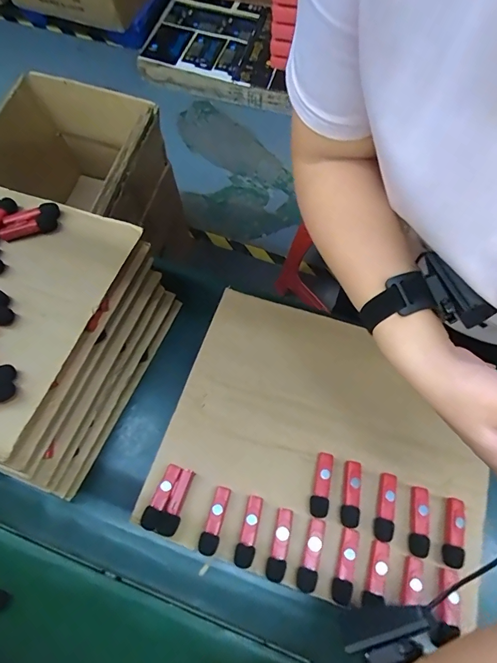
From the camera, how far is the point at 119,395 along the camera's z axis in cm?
51.8

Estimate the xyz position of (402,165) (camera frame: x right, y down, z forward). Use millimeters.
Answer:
(105, -113, 271)

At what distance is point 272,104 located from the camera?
1602 millimetres

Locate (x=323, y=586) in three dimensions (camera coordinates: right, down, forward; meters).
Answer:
(0.073, 0.248, 0.386)

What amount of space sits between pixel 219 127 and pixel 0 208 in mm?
1326

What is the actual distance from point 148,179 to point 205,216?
0.603 m

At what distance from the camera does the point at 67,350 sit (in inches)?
16.64

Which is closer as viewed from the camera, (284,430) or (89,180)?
(284,430)

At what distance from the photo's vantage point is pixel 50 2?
146.2 cm

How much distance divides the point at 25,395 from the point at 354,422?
0.353m

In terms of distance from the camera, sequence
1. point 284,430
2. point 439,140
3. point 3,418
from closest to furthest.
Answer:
1. point 439,140
2. point 3,418
3. point 284,430

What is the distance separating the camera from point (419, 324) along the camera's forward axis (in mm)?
313

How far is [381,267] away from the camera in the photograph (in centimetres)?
33.4

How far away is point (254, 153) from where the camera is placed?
1553 millimetres

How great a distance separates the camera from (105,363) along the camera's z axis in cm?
48.6

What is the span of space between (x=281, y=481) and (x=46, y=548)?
29.1cm

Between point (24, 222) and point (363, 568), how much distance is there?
1.778ft

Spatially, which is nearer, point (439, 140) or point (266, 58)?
point (439, 140)

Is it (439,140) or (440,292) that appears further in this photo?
(440,292)

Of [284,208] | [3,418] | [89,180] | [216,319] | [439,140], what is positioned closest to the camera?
[439,140]

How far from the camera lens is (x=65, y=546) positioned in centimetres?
46.8

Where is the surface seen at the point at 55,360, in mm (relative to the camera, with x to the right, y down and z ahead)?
(-203, 31, 416)

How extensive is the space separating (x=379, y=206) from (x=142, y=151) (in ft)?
2.071
